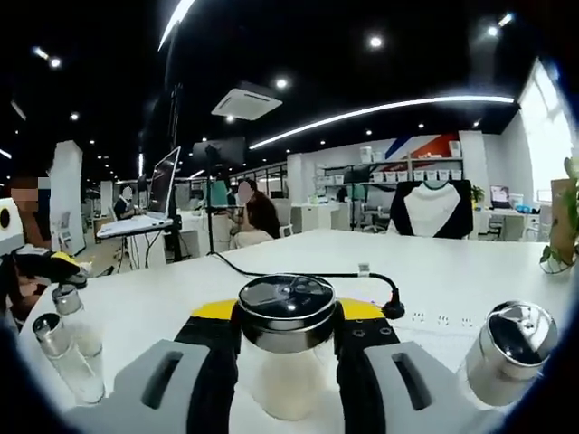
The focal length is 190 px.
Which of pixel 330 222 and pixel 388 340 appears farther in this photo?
pixel 330 222

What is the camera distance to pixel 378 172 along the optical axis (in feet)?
14.865

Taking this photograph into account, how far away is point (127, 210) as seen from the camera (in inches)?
98.05

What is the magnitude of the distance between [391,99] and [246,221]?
3.626m

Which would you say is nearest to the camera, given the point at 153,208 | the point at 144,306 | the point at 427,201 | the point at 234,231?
the point at 144,306

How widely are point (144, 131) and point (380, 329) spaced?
489.2 cm

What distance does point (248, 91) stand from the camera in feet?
7.636

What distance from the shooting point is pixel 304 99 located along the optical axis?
321.2 centimetres

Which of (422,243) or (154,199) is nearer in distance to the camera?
(422,243)

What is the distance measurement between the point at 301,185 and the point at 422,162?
336.8 cm

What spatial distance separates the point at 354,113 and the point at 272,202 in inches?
99.40

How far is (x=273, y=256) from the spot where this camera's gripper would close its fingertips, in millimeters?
435

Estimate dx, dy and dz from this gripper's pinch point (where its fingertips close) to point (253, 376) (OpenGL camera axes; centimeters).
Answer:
(-4.5, -10.4, -1.1)

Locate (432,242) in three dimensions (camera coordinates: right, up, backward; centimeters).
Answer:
(53.8, -9.5, -55.2)

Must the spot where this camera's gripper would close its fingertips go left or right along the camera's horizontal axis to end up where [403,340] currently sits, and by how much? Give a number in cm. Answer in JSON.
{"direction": "right", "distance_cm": 12.9}

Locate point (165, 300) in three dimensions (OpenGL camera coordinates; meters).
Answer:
(-0.225, -0.154, -0.274)

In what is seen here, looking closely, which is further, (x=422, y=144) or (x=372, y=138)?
(x=372, y=138)

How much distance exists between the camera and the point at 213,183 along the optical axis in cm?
176.0

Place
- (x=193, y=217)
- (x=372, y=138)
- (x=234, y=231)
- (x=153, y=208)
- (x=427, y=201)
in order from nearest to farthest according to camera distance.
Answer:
1. (x=153, y=208)
2. (x=427, y=201)
3. (x=193, y=217)
4. (x=234, y=231)
5. (x=372, y=138)

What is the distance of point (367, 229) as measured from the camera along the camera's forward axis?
4105mm

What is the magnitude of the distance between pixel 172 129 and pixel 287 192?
4.965 metres

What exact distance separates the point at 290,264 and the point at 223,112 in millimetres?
3289

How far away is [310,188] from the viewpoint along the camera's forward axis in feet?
17.961

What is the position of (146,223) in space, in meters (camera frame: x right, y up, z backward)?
(-0.439, -0.021, -0.475)

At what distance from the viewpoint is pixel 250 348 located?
0.183 m

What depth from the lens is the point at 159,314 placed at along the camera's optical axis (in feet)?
0.751

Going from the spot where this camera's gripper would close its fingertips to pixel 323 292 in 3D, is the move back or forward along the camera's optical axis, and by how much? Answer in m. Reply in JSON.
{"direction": "back", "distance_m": 0.027}
